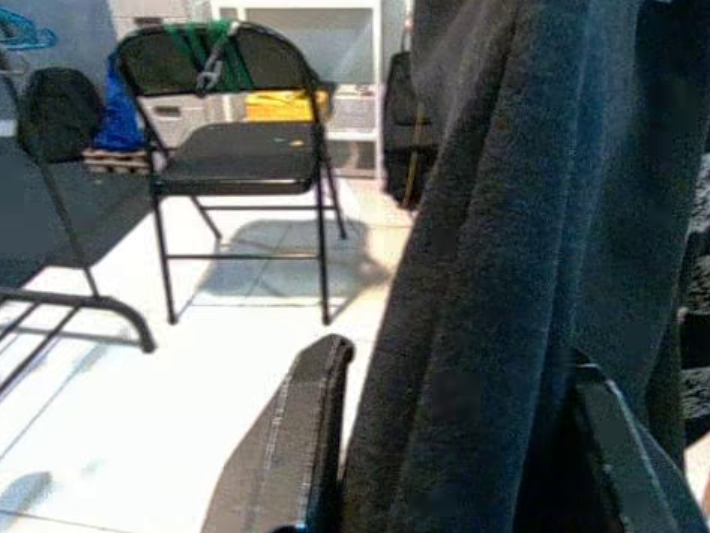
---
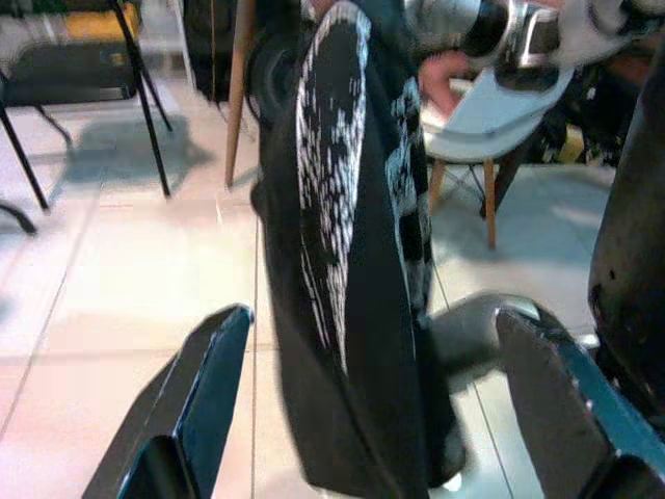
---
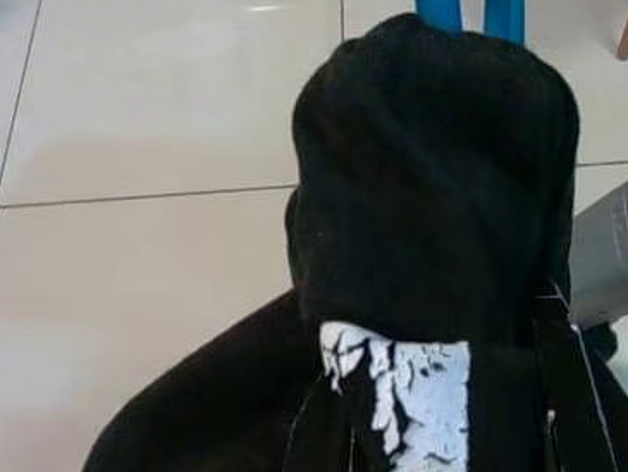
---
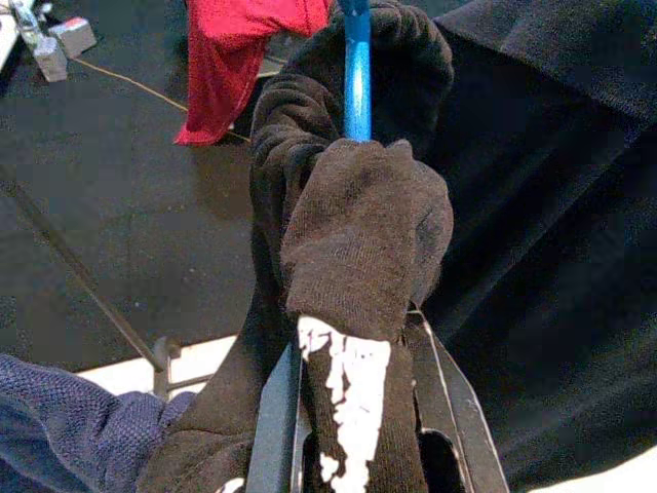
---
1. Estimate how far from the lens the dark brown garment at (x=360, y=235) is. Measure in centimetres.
7.7
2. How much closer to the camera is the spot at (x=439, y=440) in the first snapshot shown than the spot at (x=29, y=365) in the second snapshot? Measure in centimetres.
100.3
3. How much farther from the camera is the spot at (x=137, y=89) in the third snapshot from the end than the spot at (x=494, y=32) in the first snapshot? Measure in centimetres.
121.1
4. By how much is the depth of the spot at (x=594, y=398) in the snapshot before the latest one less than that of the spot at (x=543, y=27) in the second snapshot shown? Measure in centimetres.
29.3
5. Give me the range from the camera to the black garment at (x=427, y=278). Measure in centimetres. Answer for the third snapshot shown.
8.4
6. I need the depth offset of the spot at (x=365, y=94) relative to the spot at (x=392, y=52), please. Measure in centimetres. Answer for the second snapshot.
-3.2
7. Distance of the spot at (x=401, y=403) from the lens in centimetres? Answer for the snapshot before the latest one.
7.1
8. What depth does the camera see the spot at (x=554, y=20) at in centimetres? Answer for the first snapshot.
7.4
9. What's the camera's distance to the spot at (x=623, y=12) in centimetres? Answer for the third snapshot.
115.8
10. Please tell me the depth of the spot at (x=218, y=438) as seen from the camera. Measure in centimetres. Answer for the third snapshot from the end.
8.5
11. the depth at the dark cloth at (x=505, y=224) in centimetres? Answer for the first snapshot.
6.9
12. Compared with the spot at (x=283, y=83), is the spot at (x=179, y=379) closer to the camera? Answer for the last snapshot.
No
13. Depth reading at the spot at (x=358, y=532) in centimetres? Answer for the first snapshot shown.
7.0
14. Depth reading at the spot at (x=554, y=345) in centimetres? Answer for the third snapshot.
7.9
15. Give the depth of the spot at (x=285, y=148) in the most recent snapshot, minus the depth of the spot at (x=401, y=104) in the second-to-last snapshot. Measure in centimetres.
4.1
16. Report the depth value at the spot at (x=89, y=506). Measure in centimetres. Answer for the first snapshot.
112.7
